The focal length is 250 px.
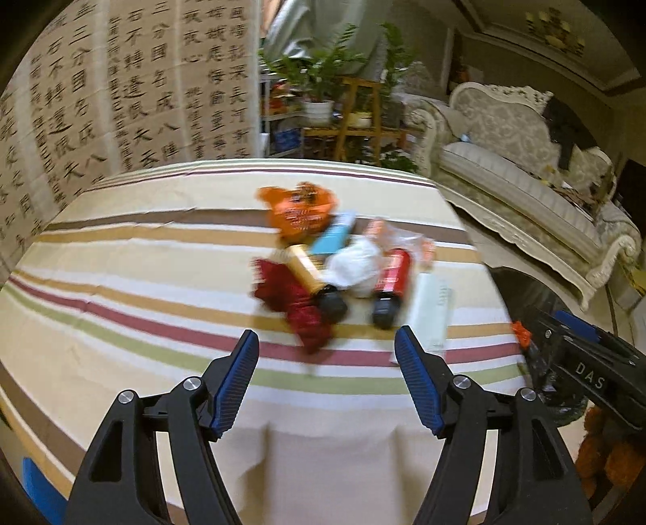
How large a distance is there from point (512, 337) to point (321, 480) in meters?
0.186

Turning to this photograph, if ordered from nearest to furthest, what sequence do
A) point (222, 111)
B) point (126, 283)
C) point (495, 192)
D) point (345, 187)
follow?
point (126, 283) < point (345, 187) < point (222, 111) < point (495, 192)

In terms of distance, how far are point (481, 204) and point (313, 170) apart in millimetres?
1388

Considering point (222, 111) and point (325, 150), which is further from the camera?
point (325, 150)

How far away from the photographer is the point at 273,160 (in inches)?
15.30

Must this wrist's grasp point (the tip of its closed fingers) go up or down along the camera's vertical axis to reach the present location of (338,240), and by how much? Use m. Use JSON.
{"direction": "up", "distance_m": 0.061}

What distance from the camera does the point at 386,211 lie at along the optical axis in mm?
288

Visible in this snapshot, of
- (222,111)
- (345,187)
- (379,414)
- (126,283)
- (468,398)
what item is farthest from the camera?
(222,111)

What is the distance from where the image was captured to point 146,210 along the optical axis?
27.0 centimetres

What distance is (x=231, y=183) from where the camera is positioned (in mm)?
321

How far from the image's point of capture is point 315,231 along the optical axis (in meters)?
0.227

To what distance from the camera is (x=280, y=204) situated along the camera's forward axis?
0.208m

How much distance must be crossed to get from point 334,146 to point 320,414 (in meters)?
1.293

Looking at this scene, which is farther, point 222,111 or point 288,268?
point 222,111

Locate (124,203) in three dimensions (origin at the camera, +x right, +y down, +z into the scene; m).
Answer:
(-0.322, -0.108, 0.287)

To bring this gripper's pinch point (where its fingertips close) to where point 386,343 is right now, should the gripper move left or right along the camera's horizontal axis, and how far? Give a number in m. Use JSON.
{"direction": "right", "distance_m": 0.043}

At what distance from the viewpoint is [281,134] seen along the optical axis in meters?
1.272

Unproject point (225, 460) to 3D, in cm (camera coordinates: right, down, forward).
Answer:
(-5.7, 10.7, 10.1)

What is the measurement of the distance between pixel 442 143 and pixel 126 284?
167.4 centimetres

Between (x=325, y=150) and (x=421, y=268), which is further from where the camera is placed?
(x=325, y=150)

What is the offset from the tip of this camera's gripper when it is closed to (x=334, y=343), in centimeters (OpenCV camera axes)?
(0.6, 1.4, 3.3)

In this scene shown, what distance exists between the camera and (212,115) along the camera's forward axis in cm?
75.6

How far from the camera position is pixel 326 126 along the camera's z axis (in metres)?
1.082

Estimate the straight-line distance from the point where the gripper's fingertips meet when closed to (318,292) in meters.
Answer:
0.045

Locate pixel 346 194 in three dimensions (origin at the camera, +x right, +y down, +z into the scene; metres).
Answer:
(0.027, -0.099, 0.309)

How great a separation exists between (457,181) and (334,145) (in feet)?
2.667

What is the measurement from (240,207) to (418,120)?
5.040ft
